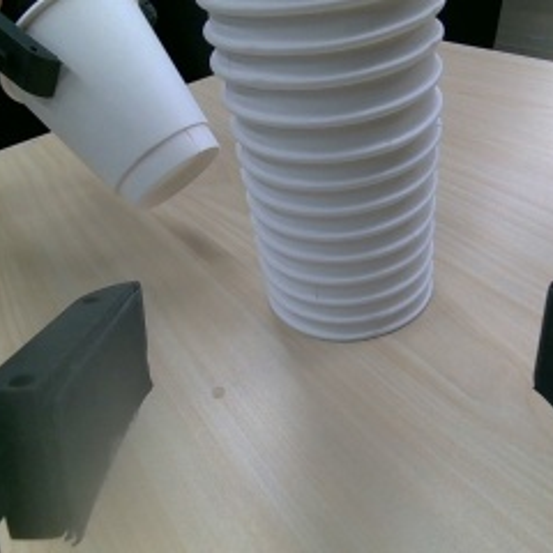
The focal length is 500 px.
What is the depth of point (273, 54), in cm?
16.1
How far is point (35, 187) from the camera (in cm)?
41.8
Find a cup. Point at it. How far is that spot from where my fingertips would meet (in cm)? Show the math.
Where the fingertips would meet: pixel (336, 305), depth ≈ 11.2 cm
Cup: pixel (120, 104), depth ≈ 24.0 cm
Ahead = object depth - fingertip depth = 24.0 - 11.2 = 12.8 cm
Right of the fingertips ≈ -9.3 cm
Down from the fingertips ≈ -8.9 cm
Total distance = sqrt(ahead^2 + right^2 + down^2) = sqrt(12.8^2 + (-9.3)^2 + (-8.9)^2) = 18.2 cm
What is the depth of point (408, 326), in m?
0.24
